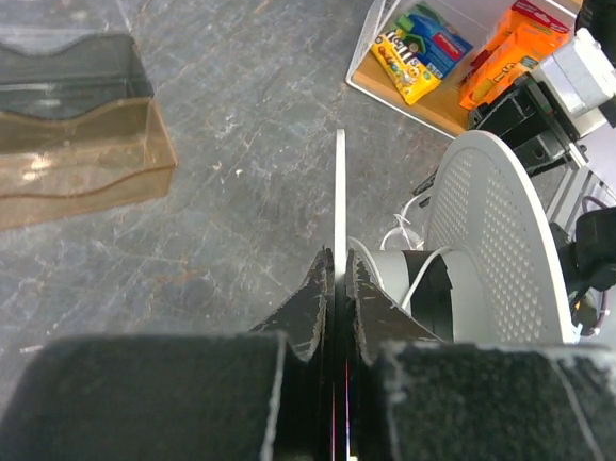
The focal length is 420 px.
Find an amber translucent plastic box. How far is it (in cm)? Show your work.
Pixel: (108, 158)
Edges: (80, 117), (90, 211)
Span in pixels = √((90 − 80)² + (211 − 117)²) = 95 px
Physical span ≈ 8.9 cm
Distance = focal length × physical span ÷ span in pixels = 420 × 8.9 ÷ 95 = 39.3 cm
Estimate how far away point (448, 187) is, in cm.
22.5
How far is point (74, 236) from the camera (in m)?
0.380
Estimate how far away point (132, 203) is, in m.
0.416
